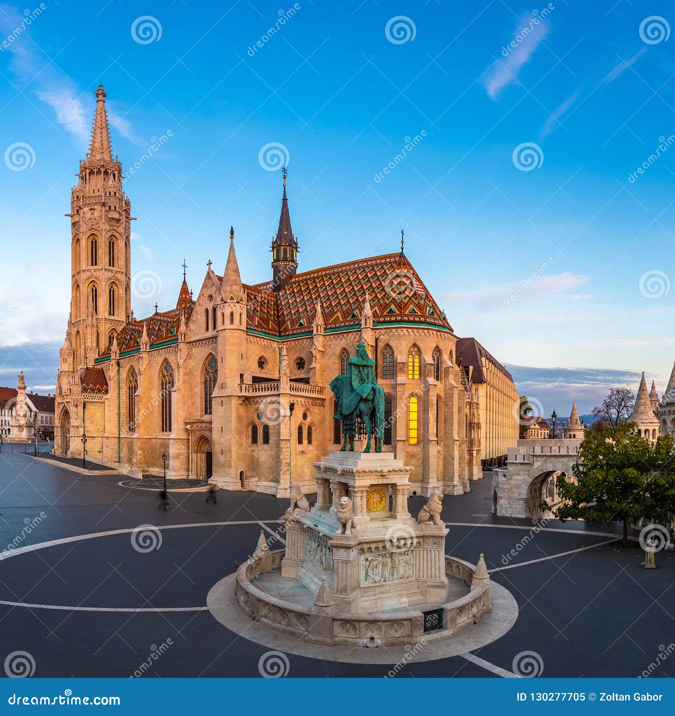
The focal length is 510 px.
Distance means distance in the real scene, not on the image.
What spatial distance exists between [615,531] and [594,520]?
13.6 feet

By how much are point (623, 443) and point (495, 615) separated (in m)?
12.3

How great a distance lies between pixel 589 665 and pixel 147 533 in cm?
1769

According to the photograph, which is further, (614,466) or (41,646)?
(614,466)

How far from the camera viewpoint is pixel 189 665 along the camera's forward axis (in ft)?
32.1

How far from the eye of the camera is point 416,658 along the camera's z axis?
10.2 meters

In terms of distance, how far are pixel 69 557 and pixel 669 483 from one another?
22234 mm

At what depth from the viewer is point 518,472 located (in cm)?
2642

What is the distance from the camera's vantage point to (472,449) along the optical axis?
4728cm

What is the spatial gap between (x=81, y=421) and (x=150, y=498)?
23.1 m

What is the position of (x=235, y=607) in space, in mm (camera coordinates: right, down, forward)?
(-2570, 6272, 12789)

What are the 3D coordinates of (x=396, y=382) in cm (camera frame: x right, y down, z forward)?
(407, 169, 3481)

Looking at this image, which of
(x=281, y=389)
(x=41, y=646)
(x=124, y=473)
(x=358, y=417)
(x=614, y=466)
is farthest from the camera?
(x=124, y=473)

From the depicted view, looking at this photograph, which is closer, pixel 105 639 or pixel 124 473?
pixel 105 639

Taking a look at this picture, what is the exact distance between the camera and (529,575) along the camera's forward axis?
16156 mm

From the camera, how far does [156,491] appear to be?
3419 cm

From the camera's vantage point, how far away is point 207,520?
24609 mm

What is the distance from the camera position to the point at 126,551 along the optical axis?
18547 mm

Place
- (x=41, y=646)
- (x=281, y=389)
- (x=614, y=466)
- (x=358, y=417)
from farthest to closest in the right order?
1. (x=281, y=389)
2. (x=614, y=466)
3. (x=358, y=417)
4. (x=41, y=646)

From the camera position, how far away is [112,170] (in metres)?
58.4

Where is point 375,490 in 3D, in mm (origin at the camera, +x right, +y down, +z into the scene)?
(985, 3452, 13234)

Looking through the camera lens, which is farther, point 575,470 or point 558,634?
point 575,470

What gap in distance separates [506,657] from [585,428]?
58.1m
